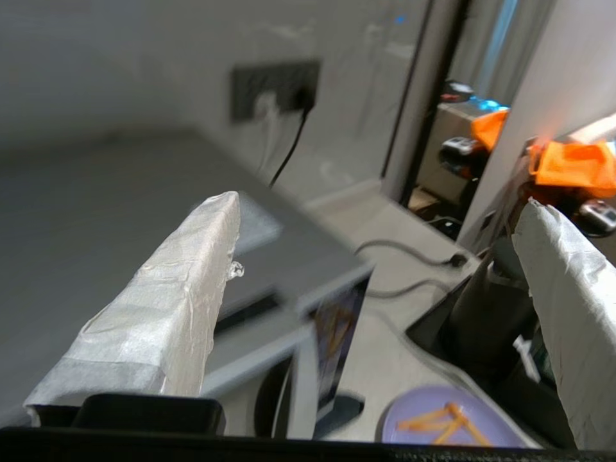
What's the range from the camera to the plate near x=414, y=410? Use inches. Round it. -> That's 22 inches.
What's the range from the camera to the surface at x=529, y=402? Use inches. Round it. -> That's 22 inches.
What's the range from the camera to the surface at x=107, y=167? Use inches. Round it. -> That's 20 inches.
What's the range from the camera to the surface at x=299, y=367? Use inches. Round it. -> That's 13 inches.
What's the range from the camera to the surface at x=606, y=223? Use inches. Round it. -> That's 65 inches.
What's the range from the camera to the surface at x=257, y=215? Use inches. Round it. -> That's 17 inches.
